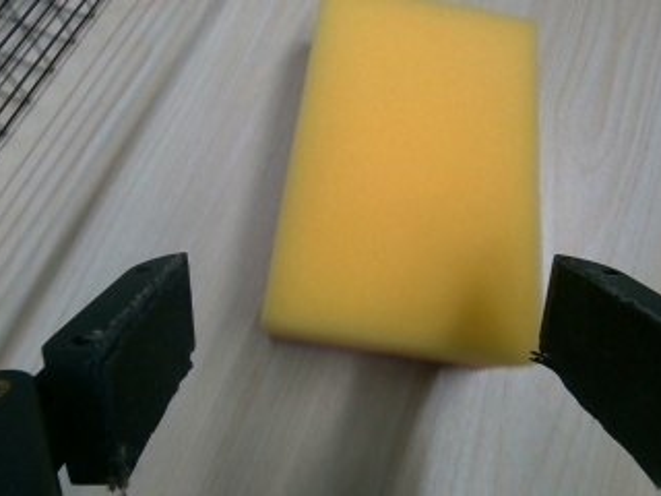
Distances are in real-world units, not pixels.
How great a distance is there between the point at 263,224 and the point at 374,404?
0.214 ft

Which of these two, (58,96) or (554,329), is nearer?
(554,329)

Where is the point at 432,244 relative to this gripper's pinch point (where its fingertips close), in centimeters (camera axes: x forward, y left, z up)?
(0.8, -1.8, 0.7)

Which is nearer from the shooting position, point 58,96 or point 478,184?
point 478,184

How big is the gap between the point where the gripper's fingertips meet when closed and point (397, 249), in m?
0.012

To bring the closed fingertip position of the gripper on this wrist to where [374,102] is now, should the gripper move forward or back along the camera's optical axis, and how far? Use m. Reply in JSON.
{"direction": "forward", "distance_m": 0.018}

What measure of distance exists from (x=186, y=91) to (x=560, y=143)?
5.40 inches

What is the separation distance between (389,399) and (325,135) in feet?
0.262

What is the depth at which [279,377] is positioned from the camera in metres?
0.132

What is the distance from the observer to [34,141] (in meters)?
0.143

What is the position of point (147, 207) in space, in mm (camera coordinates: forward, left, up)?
(141, 58, 13)

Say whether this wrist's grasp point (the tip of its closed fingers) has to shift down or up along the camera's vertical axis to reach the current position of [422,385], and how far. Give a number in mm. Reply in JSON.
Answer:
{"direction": "down", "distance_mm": 35}

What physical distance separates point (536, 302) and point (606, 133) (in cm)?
9.1

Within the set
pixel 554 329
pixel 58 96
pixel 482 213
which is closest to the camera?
pixel 554 329

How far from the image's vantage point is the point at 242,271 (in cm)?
13.9

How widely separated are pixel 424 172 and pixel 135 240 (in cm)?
9.0

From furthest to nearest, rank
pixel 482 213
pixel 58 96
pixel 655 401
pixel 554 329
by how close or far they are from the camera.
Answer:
pixel 58 96
pixel 482 213
pixel 554 329
pixel 655 401

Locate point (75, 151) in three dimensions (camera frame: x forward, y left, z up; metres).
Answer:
(0.144, 0.083, 0.031)

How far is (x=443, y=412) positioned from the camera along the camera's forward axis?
0.134m

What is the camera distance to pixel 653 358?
7.0 centimetres

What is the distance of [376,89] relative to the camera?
132 millimetres

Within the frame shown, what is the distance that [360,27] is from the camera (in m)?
0.138

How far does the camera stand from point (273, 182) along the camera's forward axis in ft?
0.488

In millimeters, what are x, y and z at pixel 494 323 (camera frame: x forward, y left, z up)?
(117, -43, -20)

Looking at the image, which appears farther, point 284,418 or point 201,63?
point 201,63

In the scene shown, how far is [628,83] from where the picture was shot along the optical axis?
0.586 feet

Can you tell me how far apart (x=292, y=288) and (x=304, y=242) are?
0.041ft
